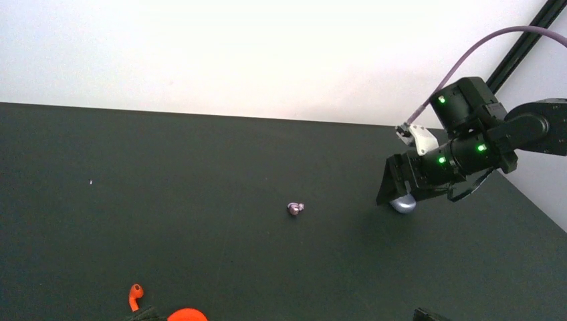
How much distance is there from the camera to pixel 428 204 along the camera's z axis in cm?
58.0

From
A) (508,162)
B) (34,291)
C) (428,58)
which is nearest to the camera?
(34,291)

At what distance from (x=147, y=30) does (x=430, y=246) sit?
0.615m

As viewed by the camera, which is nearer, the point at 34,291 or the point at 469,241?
the point at 34,291

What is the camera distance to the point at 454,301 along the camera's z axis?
425 mm

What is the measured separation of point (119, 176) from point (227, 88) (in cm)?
28.1

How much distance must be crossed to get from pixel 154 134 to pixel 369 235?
423 mm

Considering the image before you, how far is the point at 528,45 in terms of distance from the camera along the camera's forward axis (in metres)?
0.732

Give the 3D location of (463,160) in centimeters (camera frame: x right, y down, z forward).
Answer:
(24.3, -0.4, 39.5)

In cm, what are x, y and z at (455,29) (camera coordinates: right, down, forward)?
(39.6, -31.0, 67.1)

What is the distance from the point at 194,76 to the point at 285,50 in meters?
0.190

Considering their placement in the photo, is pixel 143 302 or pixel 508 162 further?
pixel 508 162

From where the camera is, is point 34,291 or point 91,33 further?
point 91,33

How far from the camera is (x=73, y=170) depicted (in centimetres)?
43.2

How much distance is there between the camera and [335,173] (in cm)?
57.9

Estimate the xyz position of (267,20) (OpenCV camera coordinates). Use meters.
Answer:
(-0.034, -0.268, 0.545)

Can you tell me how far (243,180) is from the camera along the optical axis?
50.4cm

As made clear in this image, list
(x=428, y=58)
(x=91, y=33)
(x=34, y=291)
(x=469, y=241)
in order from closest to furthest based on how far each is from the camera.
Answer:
(x=34, y=291) < (x=91, y=33) < (x=469, y=241) < (x=428, y=58)

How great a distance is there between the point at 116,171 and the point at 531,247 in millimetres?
773

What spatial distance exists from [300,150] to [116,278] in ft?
1.273

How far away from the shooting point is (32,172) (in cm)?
41.3

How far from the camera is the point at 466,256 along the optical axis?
500 mm

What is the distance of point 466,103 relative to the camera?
0.391 metres
